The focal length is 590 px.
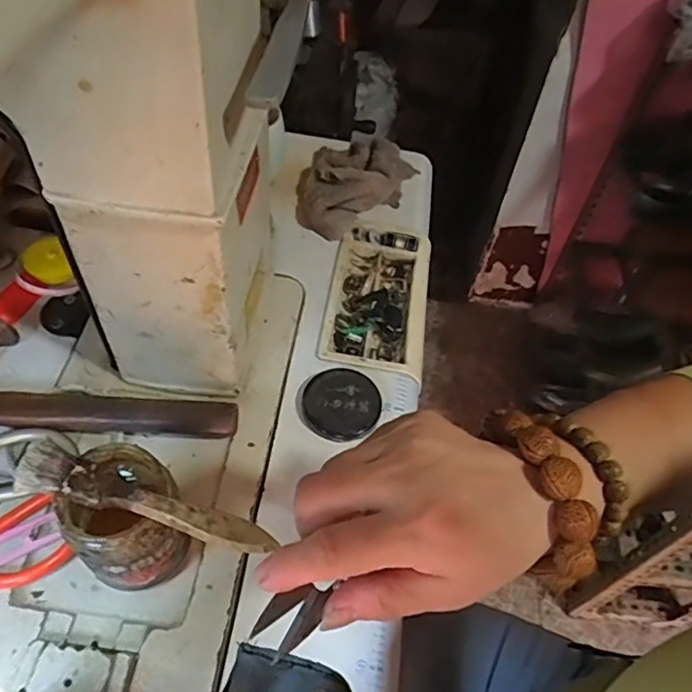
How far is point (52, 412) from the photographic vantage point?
44.0cm

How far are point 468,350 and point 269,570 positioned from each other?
1.283 metres

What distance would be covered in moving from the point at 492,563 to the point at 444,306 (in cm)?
139.1

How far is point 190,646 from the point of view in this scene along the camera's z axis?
37.4cm

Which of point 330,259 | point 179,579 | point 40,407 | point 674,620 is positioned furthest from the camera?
point 674,620

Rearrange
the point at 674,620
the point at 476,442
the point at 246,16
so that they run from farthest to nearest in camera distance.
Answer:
the point at 674,620 → the point at 246,16 → the point at 476,442

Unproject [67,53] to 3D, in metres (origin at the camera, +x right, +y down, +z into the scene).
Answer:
(-0.123, -0.129, 0.266)

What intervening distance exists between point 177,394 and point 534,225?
1101mm

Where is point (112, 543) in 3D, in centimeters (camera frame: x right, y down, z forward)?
(-12.9, 10.9, 32.5)

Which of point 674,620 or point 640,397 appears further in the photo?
point 674,620

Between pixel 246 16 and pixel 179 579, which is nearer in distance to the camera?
pixel 246 16

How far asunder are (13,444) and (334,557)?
12.74 inches

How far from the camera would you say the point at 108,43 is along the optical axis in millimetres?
259

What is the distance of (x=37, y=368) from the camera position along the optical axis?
494mm

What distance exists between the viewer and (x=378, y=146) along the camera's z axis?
0.652m

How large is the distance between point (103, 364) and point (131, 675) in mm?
240

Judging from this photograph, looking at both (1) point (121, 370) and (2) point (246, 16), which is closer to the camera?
(2) point (246, 16)

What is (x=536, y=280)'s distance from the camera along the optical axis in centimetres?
147.2

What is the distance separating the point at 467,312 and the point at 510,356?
19.6 cm

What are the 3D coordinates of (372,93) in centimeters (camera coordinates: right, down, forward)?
(7.5, -71.4, 169.5)

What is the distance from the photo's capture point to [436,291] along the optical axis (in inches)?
64.25

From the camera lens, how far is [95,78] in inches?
10.76

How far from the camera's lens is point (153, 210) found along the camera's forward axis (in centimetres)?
33.0
